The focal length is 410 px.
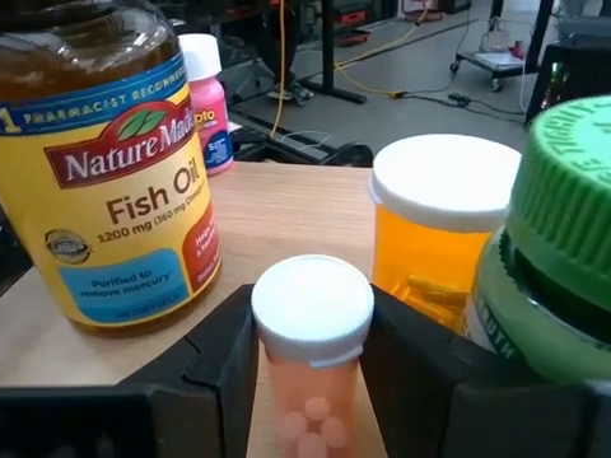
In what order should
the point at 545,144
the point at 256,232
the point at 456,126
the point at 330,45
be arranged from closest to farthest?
the point at 545,144, the point at 256,232, the point at 456,126, the point at 330,45

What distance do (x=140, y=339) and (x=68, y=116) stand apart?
3.56 inches

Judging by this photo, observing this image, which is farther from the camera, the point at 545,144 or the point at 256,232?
the point at 256,232

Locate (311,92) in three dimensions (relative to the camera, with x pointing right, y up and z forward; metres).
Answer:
(0.038, 1.055, 3.209)

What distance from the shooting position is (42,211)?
0.12 meters

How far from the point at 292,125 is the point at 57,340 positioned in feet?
8.87

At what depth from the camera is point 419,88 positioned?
126.30 inches

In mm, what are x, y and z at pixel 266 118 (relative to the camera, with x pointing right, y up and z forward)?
(-276, 770, 2888)

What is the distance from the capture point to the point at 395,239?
0.13 metres

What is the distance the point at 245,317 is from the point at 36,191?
0.08 meters

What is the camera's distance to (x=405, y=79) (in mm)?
3391

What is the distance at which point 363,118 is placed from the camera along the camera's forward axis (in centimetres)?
280.7

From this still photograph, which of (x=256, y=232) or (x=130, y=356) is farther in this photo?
(x=256, y=232)

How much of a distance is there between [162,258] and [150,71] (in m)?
0.06

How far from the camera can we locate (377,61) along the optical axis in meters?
3.83

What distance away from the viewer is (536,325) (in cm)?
6.8

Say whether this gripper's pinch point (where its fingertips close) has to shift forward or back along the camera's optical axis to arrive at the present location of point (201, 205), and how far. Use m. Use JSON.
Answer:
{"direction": "forward", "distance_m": 0.043}

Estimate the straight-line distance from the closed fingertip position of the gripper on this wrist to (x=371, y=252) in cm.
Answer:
9.3

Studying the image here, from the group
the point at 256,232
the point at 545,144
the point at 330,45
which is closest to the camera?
the point at 545,144

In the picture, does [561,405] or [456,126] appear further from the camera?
[456,126]

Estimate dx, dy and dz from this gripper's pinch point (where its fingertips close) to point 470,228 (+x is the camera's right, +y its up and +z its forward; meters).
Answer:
(0.042, 0.019, 0.005)

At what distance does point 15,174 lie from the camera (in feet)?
0.37

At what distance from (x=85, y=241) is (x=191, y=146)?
4.6cm

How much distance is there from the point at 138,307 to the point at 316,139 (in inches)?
98.38

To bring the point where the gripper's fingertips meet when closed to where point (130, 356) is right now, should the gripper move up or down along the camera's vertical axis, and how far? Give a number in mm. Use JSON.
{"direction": "down", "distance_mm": 30}

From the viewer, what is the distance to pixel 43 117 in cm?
10.4

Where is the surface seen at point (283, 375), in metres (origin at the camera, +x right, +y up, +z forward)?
(-0.005, -0.032, 0.091)
